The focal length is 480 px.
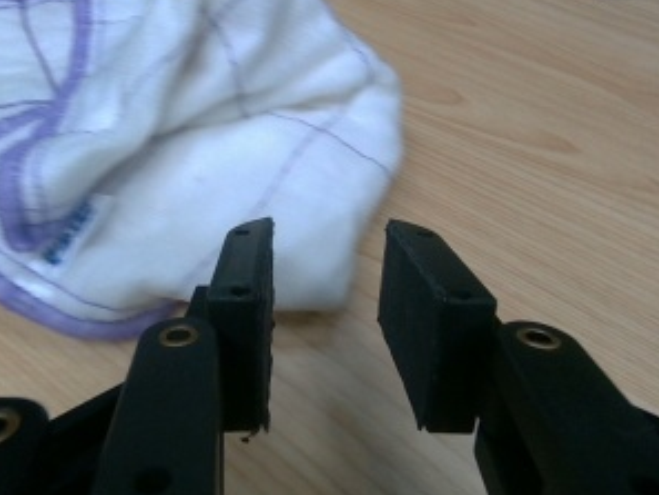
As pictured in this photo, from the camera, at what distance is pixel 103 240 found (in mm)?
131

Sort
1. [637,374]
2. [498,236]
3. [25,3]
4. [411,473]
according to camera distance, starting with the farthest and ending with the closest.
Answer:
[25,3] → [498,236] → [637,374] → [411,473]

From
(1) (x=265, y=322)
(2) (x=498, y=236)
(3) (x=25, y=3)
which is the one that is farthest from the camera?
(3) (x=25, y=3)

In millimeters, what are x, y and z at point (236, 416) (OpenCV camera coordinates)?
(-15, 27, 78)

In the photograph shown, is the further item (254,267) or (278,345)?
(278,345)

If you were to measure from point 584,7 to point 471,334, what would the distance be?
0.275 meters

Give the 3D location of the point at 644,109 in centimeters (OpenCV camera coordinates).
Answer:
(14.0, -6.2, 22.9)

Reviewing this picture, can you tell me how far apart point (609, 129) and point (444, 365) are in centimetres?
18.6

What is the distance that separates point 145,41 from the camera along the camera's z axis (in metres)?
0.145

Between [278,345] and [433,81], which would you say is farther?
[433,81]

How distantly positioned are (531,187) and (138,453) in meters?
0.177

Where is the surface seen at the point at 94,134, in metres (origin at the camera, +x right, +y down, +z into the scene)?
(-0.071, -0.034, 0.138)

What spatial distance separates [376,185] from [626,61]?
0.180m

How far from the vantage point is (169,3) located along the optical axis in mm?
144

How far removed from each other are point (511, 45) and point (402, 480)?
0.213 metres

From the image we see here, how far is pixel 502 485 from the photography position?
6.8 centimetres

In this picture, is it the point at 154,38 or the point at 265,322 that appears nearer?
the point at 265,322

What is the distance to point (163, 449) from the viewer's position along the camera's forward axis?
0.050m

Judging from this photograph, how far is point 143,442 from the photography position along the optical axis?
50 mm

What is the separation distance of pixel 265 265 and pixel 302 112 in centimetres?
9.1

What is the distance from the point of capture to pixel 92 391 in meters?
0.124

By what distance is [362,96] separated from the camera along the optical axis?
167mm

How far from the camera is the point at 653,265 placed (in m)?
0.177
